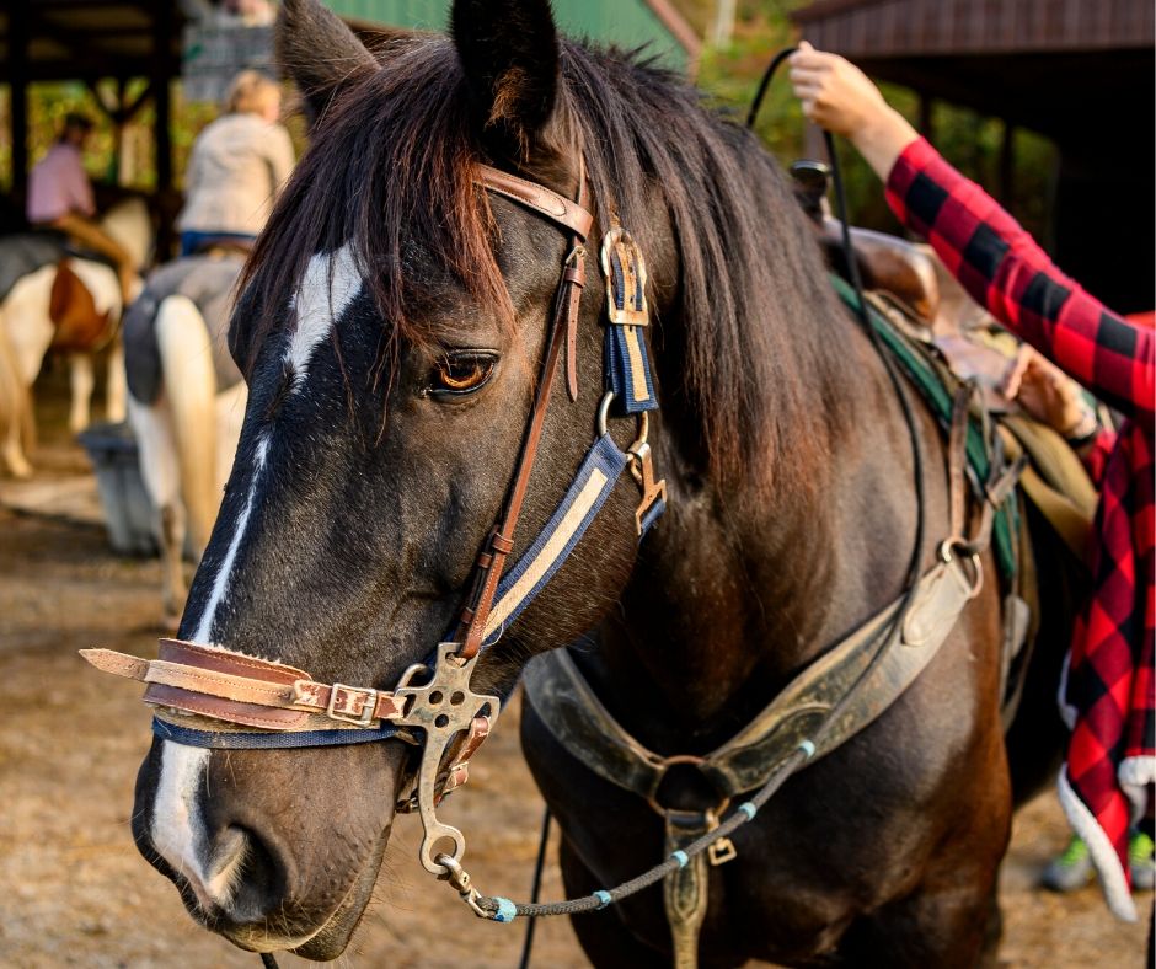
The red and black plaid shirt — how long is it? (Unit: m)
about 0.75 meters

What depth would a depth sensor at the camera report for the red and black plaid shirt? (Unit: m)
about 1.81 meters

